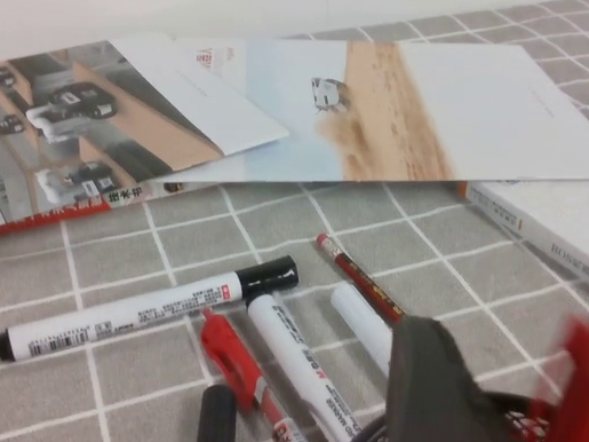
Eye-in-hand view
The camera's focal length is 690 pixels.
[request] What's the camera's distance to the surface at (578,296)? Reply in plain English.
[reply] Roughly 364 mm.
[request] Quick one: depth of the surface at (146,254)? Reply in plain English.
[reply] 378 mm or so.
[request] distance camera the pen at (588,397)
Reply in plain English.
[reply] Depth: 164 mm.
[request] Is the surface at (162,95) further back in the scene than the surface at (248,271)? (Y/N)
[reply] Y.
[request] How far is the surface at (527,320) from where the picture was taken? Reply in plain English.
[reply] 349 mm.
